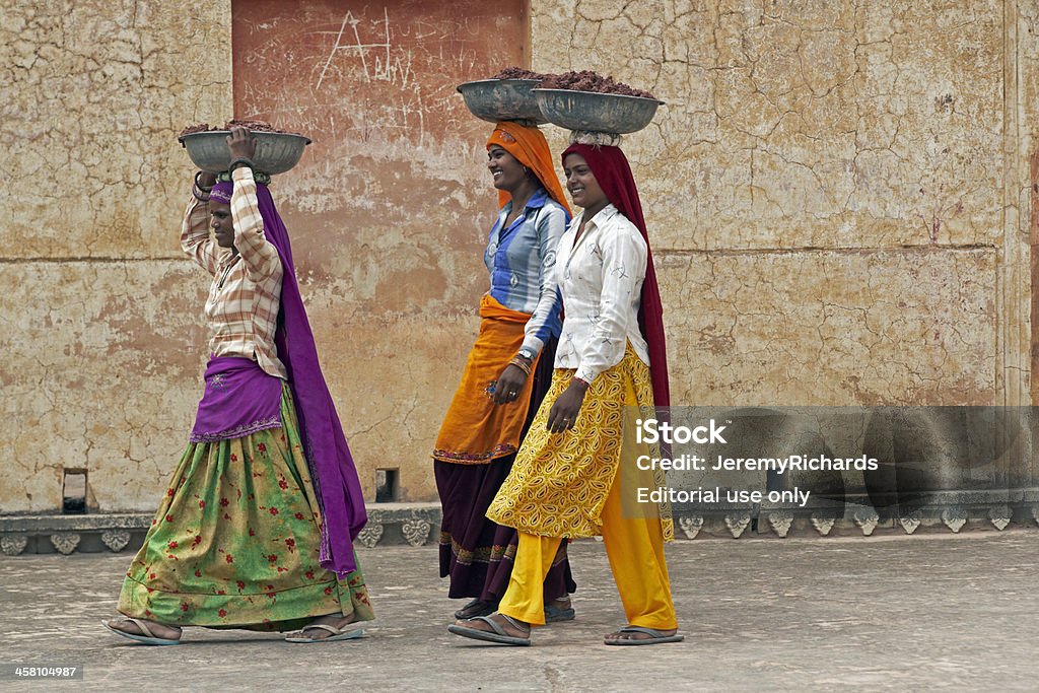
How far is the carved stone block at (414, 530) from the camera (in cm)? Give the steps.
Opposite edges: (400, 529), (431, 529)
True size ≈ 15.9 cm
Apparent size = 431 - 400 = 31 px
Focal length ≈ 3160 px
Depth = focal length * true size / apparent size = 3160 * 15.9 / 31 = 1620.8 cm
